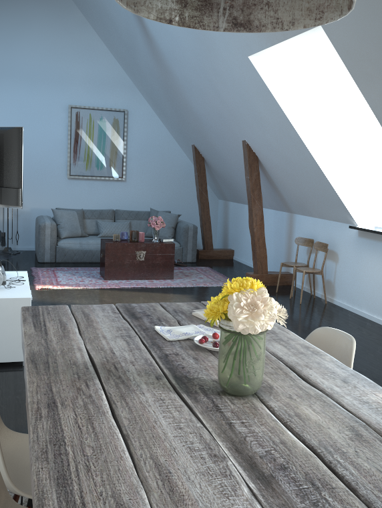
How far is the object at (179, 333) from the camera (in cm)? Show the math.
Endpoints: (158, 332), (205, 331)
True size ≈ 19.8 cm
Size in the image = √((205 − 158)² + (332 − 331)²) = 47 px
Focal length ≈ 590 px
Depth = focal length × true size / size in the image = 590 × 19.8 / 47 = 248.6 cm
